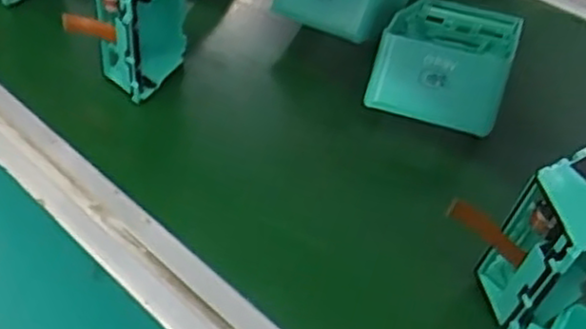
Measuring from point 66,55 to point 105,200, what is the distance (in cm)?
24.1

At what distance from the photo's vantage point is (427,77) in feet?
1.41

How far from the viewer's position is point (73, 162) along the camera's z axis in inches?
15.99

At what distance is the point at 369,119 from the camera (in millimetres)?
450

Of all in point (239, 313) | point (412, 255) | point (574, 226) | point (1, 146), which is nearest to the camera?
point (574, 226)

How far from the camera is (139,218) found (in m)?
0.37

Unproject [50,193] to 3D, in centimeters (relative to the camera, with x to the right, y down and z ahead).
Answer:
(-12.7, 1.5, 38.4)

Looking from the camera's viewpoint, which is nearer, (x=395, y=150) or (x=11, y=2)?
(x=395, y=150)

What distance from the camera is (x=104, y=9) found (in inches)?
17.52

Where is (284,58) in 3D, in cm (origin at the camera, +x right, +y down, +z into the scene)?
(-0.6, -7.4, 50.9)

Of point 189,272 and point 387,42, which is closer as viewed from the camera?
point 189,272

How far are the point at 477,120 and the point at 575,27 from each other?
8.62 inches

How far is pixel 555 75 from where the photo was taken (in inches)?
21.48

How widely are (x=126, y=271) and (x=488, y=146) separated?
0.22 metres

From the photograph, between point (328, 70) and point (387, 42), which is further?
point (328, 70)

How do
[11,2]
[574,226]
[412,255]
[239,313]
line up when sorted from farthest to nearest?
[11,2]
[412,255]
[239,313]
[574,226]

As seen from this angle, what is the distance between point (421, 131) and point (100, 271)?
0.20 m

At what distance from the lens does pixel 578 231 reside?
284mm

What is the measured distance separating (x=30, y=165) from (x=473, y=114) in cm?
25.1

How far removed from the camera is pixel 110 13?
445 mm

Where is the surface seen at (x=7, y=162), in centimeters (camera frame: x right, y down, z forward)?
(-15.7, -0.1, 40.2)

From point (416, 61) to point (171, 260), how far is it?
187mm

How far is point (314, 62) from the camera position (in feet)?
1.64
